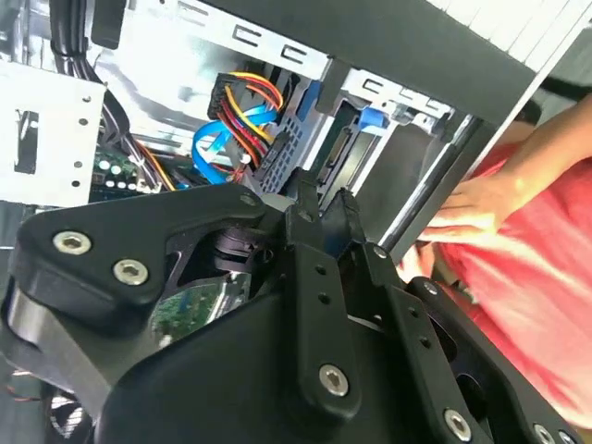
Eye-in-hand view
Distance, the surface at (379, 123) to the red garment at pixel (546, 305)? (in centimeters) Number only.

59.7

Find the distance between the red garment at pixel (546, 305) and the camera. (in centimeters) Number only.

62.4

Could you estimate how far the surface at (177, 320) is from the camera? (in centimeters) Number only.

47.3

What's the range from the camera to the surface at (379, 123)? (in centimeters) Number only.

21.4

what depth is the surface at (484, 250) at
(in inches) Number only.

28.3

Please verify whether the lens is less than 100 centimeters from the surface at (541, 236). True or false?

true

